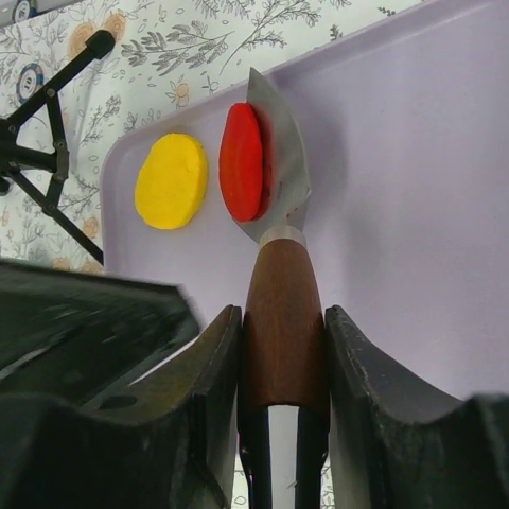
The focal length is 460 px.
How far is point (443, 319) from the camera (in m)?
0.220
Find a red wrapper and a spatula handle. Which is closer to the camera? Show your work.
Red wrapper: at (241, 161), depth ≈ 23.8 cm
Spatula handle: at (282, 318), depth ≈ 12.8 cm
Depths: 12.8 < 23.8
Closer: spatula handle
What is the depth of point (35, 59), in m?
0.425
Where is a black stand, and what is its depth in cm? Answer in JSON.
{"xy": [2, 148], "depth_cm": 32.4}
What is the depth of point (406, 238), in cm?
23.2
